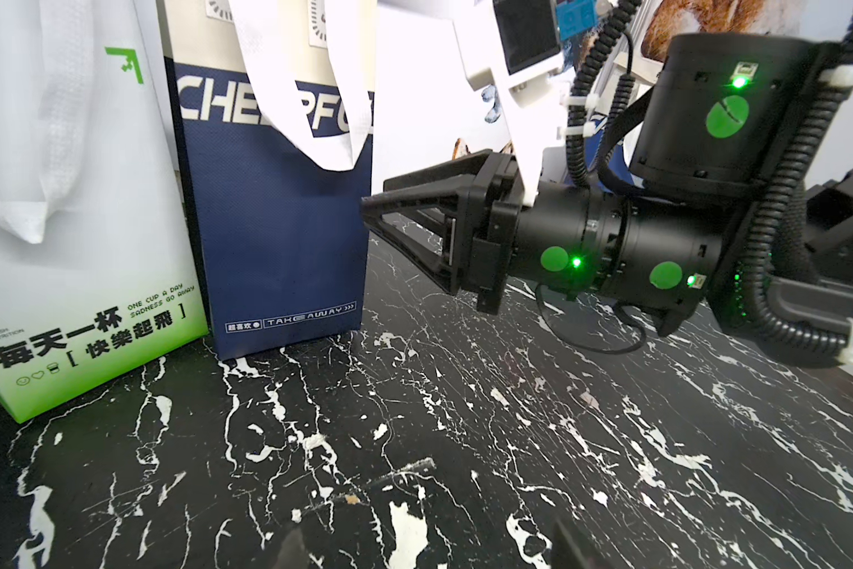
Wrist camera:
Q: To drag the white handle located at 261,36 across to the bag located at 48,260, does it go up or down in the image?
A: Down.
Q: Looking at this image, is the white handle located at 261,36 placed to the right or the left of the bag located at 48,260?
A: Right.
